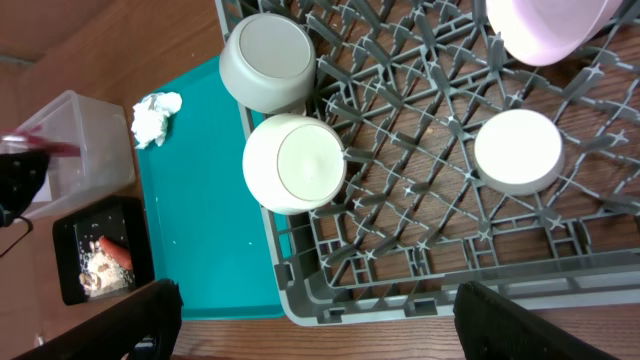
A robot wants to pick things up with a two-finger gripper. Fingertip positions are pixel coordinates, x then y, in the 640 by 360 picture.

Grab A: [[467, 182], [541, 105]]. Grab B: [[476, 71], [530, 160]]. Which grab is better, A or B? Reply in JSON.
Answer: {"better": "A", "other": "finger_hits_object"}

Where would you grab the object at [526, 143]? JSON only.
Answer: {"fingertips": [[471, 124], [564, 188]]}

